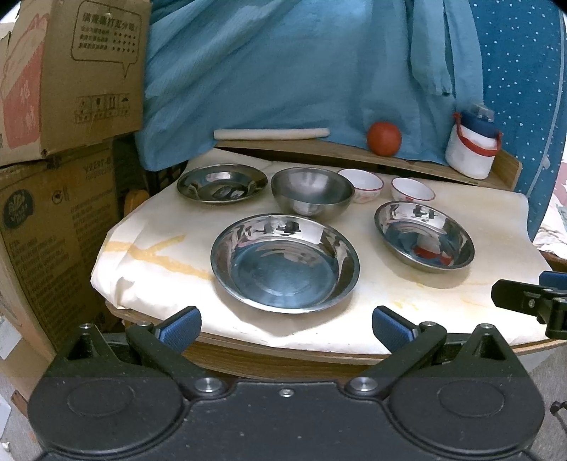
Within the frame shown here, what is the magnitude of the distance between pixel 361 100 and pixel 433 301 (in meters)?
0.40

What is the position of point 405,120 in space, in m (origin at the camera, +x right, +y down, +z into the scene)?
(0.237, -0.254, 0.460)

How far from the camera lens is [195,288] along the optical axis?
262 mm

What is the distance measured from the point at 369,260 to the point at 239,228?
6.53 inches

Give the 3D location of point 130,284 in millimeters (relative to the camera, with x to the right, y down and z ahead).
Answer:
(-164, 41, 239)

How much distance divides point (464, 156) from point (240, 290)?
48.8 cm

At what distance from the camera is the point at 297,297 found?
27.3 centimetres

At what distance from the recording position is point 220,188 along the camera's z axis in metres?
0.43

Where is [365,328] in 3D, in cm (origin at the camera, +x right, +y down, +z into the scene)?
(7.6, 8.2, 24.5)

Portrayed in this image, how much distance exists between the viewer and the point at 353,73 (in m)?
0.43

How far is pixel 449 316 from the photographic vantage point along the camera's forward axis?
0.832ft

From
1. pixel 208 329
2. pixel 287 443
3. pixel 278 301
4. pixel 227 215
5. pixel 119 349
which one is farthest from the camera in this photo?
pixel 227 215

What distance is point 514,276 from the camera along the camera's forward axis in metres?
0.31

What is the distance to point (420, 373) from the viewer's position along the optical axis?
61 mm

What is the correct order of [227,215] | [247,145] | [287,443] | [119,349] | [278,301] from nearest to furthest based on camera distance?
[287,443]
[119,349]
[278,301]
[227,215]
[247,145]

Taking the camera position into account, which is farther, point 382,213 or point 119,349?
point 382,213

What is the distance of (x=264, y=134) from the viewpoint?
1.530 feet

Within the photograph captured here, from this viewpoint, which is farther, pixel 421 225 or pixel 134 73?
pixel 421 225

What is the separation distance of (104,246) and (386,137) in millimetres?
485

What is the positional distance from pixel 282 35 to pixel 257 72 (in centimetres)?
9.0

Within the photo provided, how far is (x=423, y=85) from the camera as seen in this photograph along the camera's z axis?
1.154 ft

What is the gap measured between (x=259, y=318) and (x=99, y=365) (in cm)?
19.1

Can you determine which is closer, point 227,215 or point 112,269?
point 112,269
